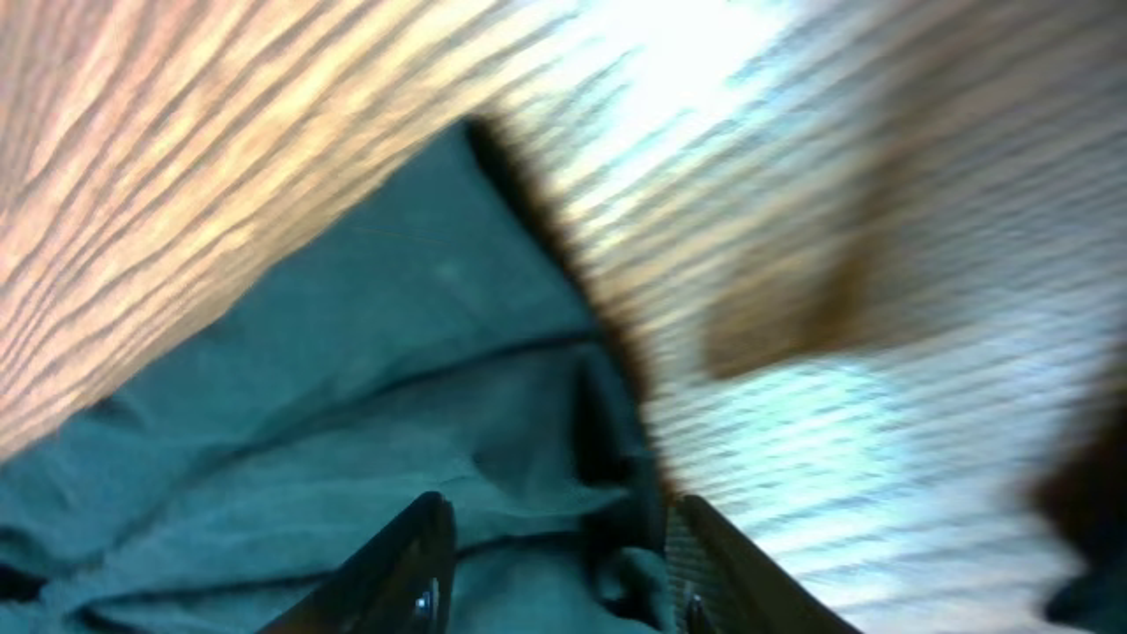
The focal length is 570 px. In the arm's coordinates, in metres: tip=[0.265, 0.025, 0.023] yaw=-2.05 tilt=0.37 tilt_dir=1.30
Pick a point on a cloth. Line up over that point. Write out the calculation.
Cloth: at (400, 375)
Spot straight below the gripper: (608, 420)
Offset right in the image ≈ -0.051 m
Offset up in the image ≈ 0.000 m
Image right, in the arm's axes = (cos(yaw), sin(yaw)) = (cos(-2.05), sin(-2.05)) = (-0.461, -0.887)
Image up, in the arm's axes = (-sin(yaw), cos(yaw)) = (0.887, -0.461)
Move = offset right × image right + offset up × image up = -0.051 × (-0.461, -0.887) + 0.000 × (0.887, -0.461) = (0.024, 0.045) m
New position = tip + move = (0.265, 0.025) + (0.024, 0.045) = (0.289, 0.070) m
Length of the move = √(0.024² + 0.045²) = 0.051 m
Lined up before the move (within 0.02 m)? 0.051 ≥ 0.02, so no
